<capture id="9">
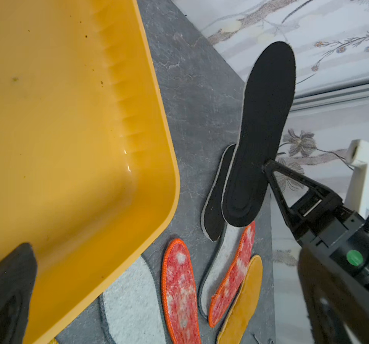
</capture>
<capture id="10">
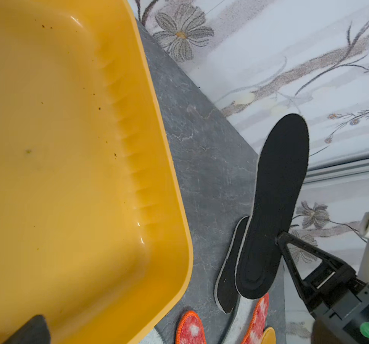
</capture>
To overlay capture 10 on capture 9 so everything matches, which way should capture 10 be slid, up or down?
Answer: up
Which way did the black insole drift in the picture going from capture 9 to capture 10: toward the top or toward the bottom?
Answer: toward the bottom
